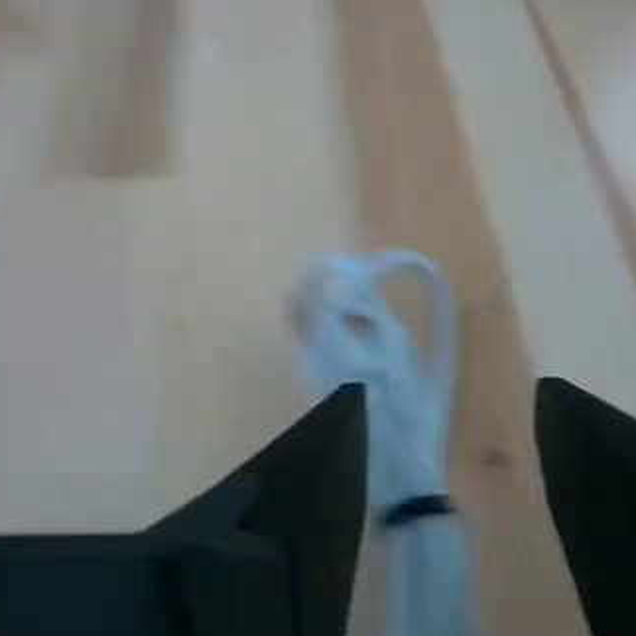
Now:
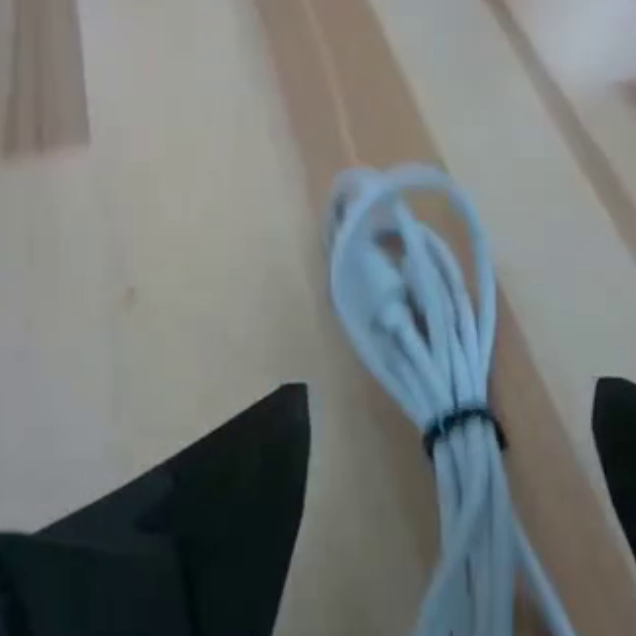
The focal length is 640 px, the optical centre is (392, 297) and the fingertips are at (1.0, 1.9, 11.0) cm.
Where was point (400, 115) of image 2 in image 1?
[458, 184]
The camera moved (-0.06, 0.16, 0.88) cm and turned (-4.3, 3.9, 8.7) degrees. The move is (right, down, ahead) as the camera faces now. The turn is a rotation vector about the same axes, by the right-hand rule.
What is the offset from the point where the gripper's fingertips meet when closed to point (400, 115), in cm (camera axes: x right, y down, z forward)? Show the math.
In image 1: (458, 184)
Lens distortion: small
With the camera's turn undone = (458, 184) rotated by (4.3, -3.9, -8.7) degrees = (393, 129)
Shift in y = 129 - 115 = 14 px
Pixels from centre = 129 - 297 = -168 px
Depth = (focal length × move down - pixels from centre × move ahead) / shift = (640 × 0.16 - (-168) × 0.88) / 14 = (102.4 - (-147.84)) / 14 = 250.24 / 14 = 17.9 cm
Right of the camera = (x - centre x) × depth / focal length = (400 - 392) × 17.9 / 640 = 0.2 cm
Down from the camera = (y - centre y) × depth / focal length = (115 - 297) × 17.9 / 640 = -5.1 cm
Offset = (right, down, depth) - fingertips = (0.2, -5.1, 17.9) - (1.0, 1.9, 11.0) = (-0.8, -7.0, 6.9) cm
Between the fingers? no
